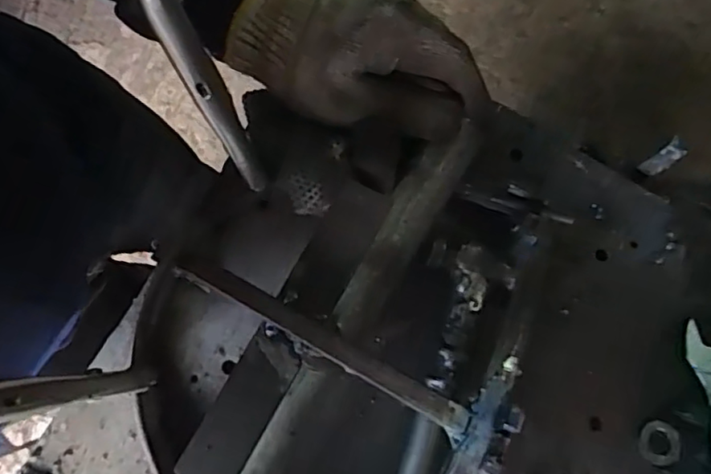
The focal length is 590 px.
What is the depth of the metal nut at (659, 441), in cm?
34.4
